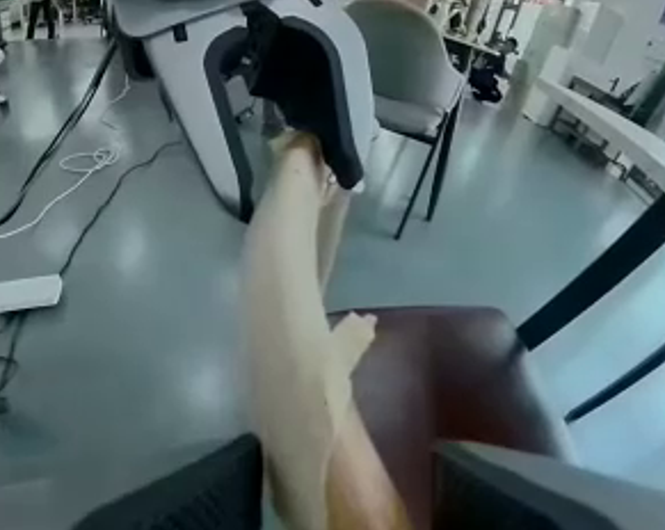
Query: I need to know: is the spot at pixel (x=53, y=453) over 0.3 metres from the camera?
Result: yes
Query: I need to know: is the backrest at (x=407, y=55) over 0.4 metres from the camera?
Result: yes
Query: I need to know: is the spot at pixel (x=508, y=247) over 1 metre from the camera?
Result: yes
